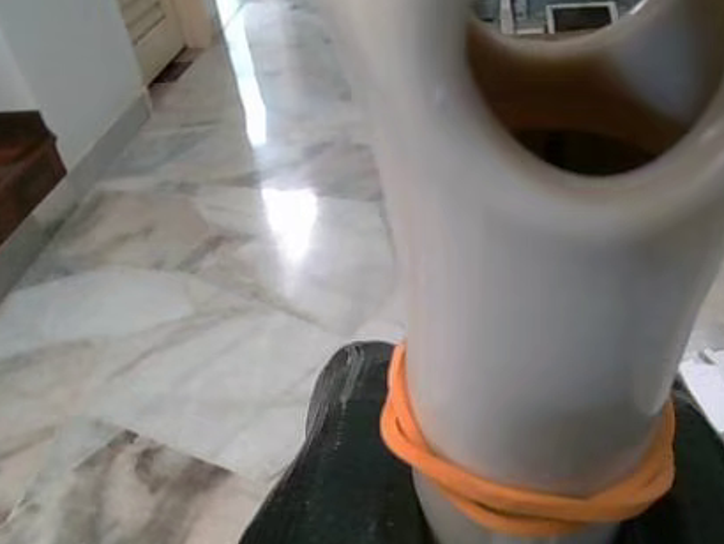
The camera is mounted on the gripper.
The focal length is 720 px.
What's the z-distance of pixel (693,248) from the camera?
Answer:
6.2 centimeters
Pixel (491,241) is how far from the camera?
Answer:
6.2 centimeters
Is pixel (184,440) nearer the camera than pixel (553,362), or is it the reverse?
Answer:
pixel (553,362)
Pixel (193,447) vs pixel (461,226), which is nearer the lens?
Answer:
pixel (461,226)
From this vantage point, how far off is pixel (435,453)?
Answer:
5.9 centimeters
